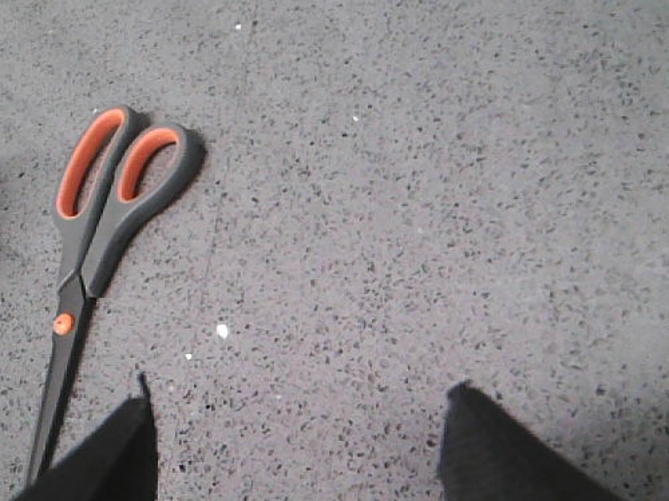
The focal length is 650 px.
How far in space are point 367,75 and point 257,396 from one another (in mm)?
155

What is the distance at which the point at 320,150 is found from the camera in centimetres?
29.6

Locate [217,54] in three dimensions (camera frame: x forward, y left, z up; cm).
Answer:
(35.4, 6.3, 10.6)

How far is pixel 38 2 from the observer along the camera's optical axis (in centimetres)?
44.8

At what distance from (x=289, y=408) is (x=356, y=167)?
107mm

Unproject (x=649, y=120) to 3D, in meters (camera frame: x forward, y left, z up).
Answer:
(0.246, -0.114, 0.047)

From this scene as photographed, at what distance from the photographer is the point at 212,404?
10.10 inches

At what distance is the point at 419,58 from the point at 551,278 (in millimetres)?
124

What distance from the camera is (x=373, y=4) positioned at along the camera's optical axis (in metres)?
0.33

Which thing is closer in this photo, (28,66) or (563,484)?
(563,484)

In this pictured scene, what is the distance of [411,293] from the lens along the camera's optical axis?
24.8 centimetres

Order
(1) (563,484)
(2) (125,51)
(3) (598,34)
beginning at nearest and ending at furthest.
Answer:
(1) (563,484)
(3) (598,34)
(2) (125,51)

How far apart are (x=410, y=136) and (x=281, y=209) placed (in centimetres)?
6.4

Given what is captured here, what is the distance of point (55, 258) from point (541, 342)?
0.773ft

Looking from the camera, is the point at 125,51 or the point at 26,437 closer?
the point at 26,437

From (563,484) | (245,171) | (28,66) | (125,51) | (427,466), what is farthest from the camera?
(28,66)

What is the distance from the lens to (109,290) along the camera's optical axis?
0.30 metres

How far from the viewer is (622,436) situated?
202 millimetres

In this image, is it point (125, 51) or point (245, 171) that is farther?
point (125, 51)

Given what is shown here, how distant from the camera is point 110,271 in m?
0.30

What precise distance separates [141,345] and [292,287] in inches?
2.89

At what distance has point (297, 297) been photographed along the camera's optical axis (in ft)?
0.87

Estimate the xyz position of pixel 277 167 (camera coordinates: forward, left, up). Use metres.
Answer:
(0.301, 0.026, 0.038)
